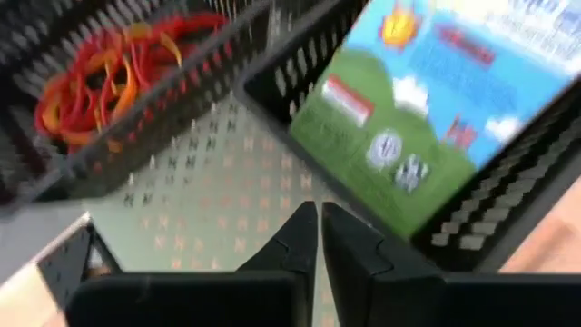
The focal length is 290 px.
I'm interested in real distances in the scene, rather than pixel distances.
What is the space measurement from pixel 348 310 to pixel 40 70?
0.720ft

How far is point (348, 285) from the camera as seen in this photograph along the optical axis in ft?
0.237

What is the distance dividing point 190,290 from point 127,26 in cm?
21.2

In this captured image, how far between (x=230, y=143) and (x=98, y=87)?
90 millimetres

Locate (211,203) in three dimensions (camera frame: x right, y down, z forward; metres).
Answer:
(-0.044, 0.020, 0.158)

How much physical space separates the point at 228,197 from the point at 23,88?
0.145m

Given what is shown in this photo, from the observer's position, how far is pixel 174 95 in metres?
0.132

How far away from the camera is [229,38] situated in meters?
0.130

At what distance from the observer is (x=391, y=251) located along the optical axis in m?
0.067

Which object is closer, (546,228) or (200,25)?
(200,25)

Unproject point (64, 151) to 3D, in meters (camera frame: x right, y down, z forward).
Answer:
(-0.132, -0.008, 0.168)

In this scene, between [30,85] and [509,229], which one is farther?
[30,85]

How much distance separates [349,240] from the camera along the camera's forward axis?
74 mm

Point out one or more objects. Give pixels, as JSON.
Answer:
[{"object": "crayon box", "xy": [427, 109]}]

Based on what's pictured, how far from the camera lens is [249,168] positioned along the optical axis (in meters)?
0.162

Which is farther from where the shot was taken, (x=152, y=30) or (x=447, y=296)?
(x=152, y=30)

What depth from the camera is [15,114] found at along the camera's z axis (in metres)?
0.167

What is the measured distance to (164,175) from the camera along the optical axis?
0.165m
